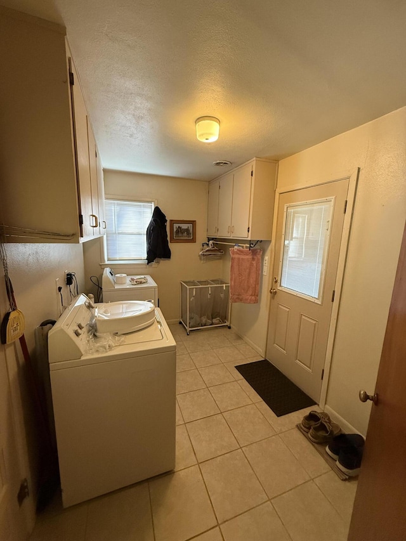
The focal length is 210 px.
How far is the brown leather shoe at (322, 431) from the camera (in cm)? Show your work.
Edges: (311, 441), (335, 423)
Actual size parallel to the image plane ≈ 23.8 cm
Size in the image = √((335 − 311)² + (441 − 423)²) = 30 px
Distance from the camera = focal length × actual size / size in the image = 210 × 23.8 / 30 = 166.6 cm
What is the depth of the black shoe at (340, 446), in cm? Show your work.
Edges: (326, 451), (363, 437)
Actual size parallel to the image plane ≈ 28.6 cm
Size in the image = √((363 − 326)² + (451 − 437)²) = 40 px
Distance from the camera = focal length × actual size / size in the image = 210 × 28.6 / 40 = 150.2 cm
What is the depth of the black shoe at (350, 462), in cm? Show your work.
Edges: (349, 447), (349, 477)
Actual size parallel to the image plane ≈ 20.5 cm
Size in the image = 477 − 447 = 30 px
Distance from the camera = focal length × actual size / size in the image = 210 × 20.5 / 30 = 143.5 cm
